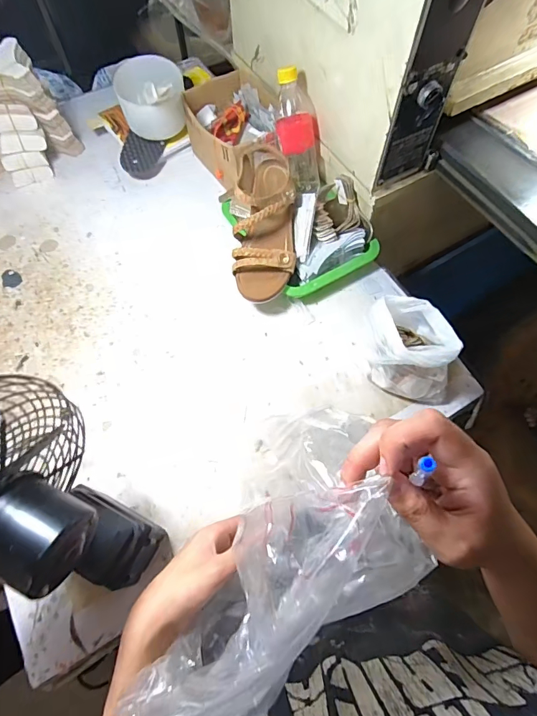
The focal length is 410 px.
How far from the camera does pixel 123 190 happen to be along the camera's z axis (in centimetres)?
82.9

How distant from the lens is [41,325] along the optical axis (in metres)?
0.695

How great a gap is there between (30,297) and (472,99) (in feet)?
2.554

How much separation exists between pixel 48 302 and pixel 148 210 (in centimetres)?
25.9

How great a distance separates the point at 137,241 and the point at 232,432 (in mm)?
409

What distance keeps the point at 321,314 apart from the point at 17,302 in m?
0.526

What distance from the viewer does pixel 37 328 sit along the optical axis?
27.29 inches

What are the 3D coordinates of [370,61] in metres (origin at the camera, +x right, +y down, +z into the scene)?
(0.133, -0.387, 0.537)

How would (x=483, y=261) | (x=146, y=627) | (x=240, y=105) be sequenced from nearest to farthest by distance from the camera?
(x=146, y=627), (x=240, y=105), (x=483, y=261)

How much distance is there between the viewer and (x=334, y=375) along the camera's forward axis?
25.62 inches

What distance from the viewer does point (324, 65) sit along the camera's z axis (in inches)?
24.41

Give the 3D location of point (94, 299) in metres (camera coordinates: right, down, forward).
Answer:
(-0.303, -0.101, 0.716)

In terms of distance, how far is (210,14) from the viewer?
1.405m

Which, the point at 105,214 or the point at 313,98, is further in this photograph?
the point at 105,214

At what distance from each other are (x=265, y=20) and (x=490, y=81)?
1.246 feet

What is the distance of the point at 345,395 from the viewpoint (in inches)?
25.02

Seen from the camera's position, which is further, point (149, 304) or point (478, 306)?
point (478, 306)

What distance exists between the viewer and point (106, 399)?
2.063ft

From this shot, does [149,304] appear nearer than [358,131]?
No

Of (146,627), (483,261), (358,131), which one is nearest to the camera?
(146,627)

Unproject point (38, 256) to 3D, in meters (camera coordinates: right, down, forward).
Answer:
(-0.421, -0.185, 0.753)

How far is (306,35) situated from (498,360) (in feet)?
4.291

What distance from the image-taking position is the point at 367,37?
523 millimetres
